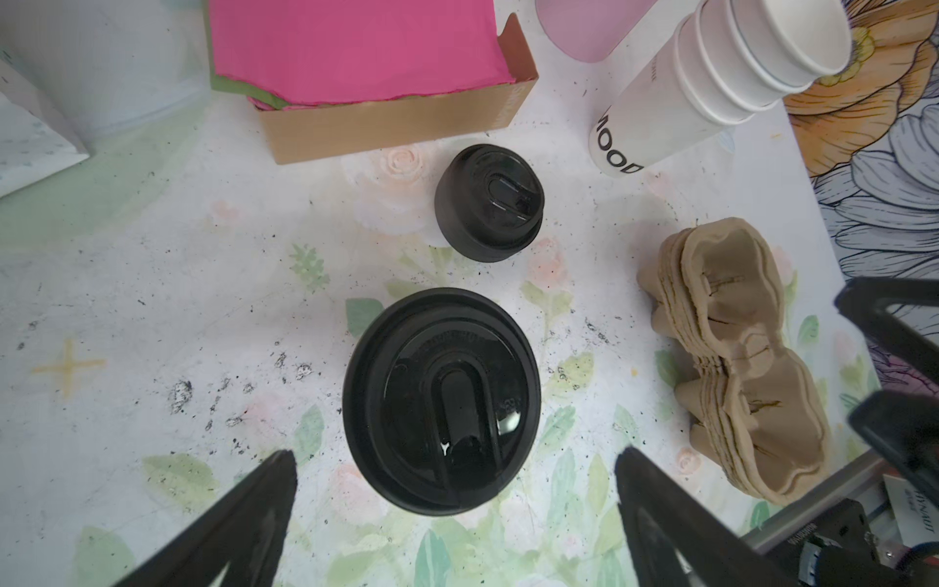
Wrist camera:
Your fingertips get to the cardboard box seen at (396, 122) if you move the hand 4.6cm to the left, 7.8cm up and 20.7cm forward.
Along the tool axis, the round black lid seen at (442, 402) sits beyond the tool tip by 3.3cm.
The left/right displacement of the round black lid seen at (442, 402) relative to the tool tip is 0.7cm to the left.
